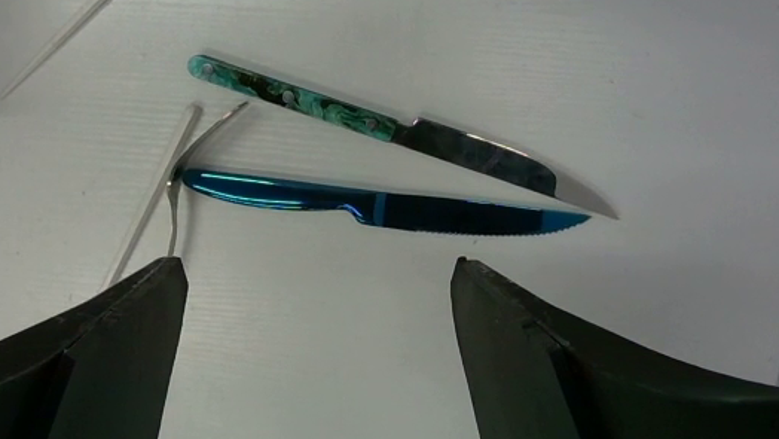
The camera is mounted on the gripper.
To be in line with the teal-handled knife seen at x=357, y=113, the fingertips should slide 0.021 m to the right.
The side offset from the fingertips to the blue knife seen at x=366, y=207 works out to 0.027 m to the right.
